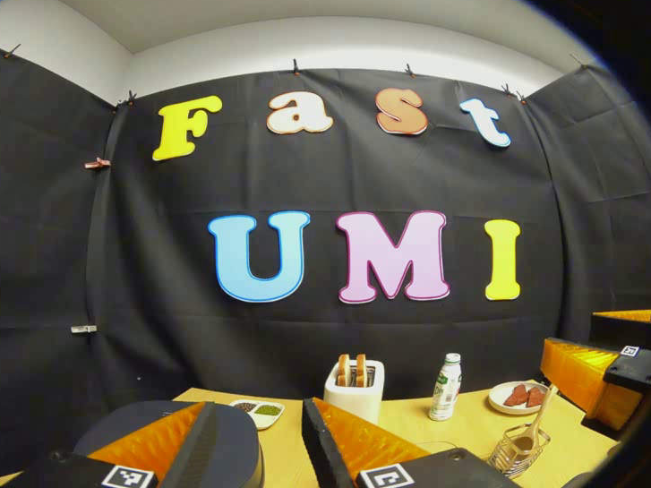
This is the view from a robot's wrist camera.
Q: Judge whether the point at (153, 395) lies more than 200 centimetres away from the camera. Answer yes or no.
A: no
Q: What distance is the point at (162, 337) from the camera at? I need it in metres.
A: 0.80 metres
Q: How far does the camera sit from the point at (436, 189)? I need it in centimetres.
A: 90 centimetres
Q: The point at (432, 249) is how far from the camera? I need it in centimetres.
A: 87 centimetres
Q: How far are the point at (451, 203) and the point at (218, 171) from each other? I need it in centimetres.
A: 80 centimetres
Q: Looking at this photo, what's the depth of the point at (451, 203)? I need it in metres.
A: 0.90 metres
